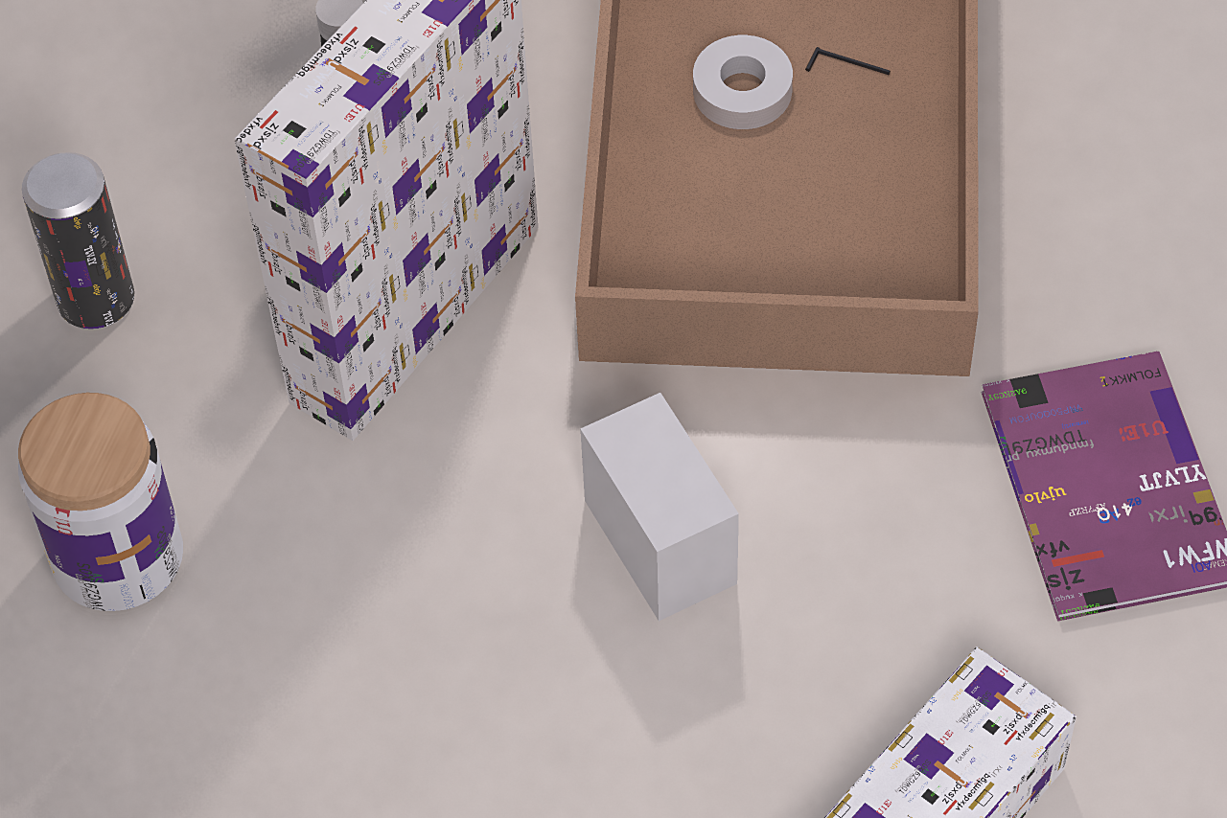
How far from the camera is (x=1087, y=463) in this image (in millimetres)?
1950

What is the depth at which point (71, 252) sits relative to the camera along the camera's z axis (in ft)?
6.43

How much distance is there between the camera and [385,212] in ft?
6.09

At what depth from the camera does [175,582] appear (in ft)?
6.33

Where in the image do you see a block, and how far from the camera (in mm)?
(659, 506), 1850 mm

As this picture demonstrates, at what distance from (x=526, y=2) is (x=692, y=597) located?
515mm

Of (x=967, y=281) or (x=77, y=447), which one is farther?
(x=967, y=281)

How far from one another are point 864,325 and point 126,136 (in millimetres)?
552

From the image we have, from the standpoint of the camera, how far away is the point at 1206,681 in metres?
1.87

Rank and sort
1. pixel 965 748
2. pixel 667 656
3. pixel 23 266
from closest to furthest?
pixel 965 748 → pixel 667 656 → pixel 23 266

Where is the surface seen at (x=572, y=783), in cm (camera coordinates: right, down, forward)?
(-2.5, 23.0, 184.4)

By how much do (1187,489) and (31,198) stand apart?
765 millimetres

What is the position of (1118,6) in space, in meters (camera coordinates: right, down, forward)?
(0.364, -0.290, 2.172)

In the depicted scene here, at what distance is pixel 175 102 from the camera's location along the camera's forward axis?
2.14m

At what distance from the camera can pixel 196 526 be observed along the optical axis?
6.402 ft

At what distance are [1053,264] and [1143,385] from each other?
117 millimetres

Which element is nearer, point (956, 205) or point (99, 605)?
point (99, 605)

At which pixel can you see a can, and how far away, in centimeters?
(79, 239), 195.0 centimeters

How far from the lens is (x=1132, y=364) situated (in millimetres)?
1991
